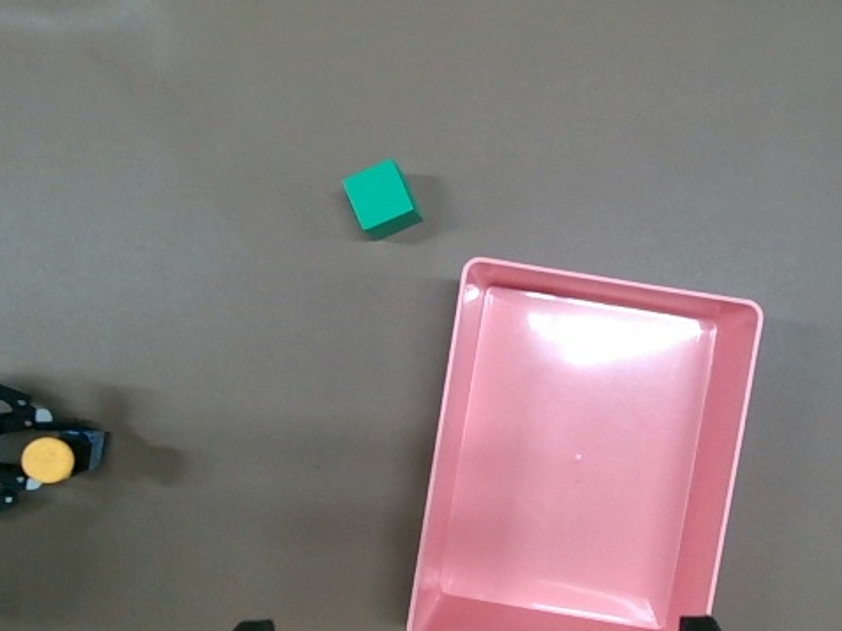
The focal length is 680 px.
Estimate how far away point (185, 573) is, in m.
0.66
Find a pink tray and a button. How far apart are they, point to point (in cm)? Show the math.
Pink tray: pixel (731, 467), depth ≈ 54.3 cm
Button: pixel (48, 459), depth ≈ 58.7 cm
Gap across the image ≈ 57.9 cm
Depth gap = 58.7 - 54.3 = 4.4 cm
Total distance = sqrt(gap across the image^2 + depth gap^2) = sqrt(57.9^2 + 4.4^2) = 58.1 cm
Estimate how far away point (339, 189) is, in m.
0.64
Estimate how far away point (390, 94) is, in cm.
63.6
